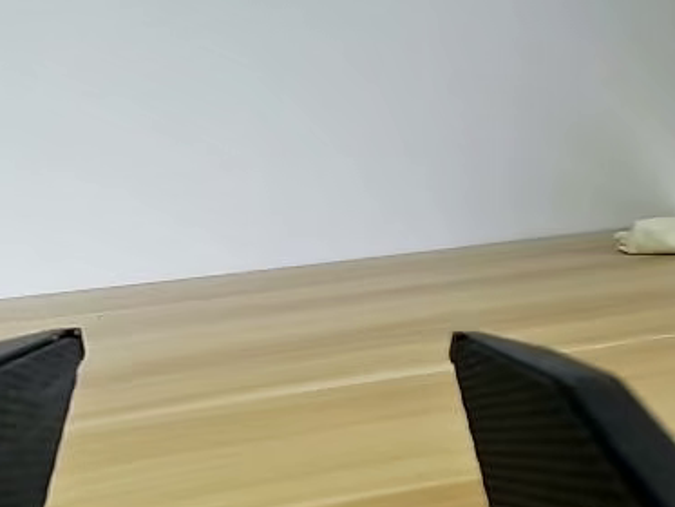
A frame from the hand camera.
Identify whichever of the plain white wall at (214, 28) and the surface at (167, 317) lies farther from the camera. Reply in plain English.
The plain white wall at (214, 28) is the farther one.
Which of the two, the surface at (19, 98) or the surface at (26, 370), is further from the camera? Reply in plain English.
Probably the surface at (19, 98).
Length of the straight line joining the plain white wall at (214, 28) and the surface at (19, 98)? Reply in plain English.
Straight line: 21.3cm.
Find the depth of the surface at (114, 232). Reply in plain English.
Roughly 57.5cm from the viewpoint.
